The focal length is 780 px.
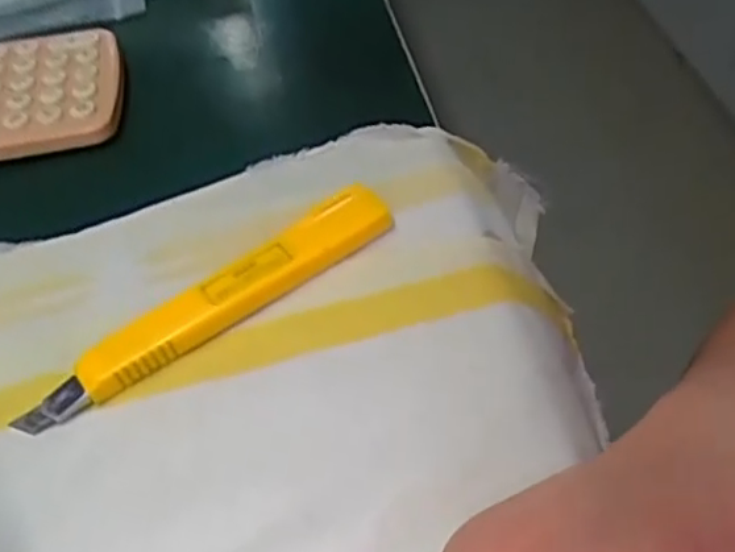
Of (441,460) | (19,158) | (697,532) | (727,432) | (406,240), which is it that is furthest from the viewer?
(19,158)

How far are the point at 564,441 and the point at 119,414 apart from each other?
13.7 cm

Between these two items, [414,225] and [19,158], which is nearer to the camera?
[414,225]

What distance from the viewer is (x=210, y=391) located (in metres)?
0.252

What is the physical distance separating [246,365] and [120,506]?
0.057 meters

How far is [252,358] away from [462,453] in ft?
0.264

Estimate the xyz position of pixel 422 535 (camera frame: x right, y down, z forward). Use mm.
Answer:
(15, 70, 204)

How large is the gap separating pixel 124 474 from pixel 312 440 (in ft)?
0.183

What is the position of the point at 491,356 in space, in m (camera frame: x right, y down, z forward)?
(0.039, 0.026, 0.238)

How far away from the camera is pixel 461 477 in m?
0.212

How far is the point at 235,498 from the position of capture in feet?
0.734

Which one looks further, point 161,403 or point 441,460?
point 161,403

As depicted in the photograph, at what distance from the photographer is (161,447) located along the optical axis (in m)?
0.241

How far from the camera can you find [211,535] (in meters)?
0.218

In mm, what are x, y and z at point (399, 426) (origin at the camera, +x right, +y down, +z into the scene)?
(10, 45, 227)

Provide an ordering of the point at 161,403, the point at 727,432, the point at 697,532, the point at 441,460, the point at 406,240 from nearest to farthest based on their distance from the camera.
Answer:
the point at 697,532
the point at 727,432
the point at 441,460
the point at 161,403
the point at 406,240

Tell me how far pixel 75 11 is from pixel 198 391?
25.0cm

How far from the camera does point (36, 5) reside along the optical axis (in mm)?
423

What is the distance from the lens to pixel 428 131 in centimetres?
31.3

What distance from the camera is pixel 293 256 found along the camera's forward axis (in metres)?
0.271

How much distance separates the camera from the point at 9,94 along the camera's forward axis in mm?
358

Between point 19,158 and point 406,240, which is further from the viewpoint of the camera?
point 19,158

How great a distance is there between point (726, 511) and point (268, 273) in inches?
6.57
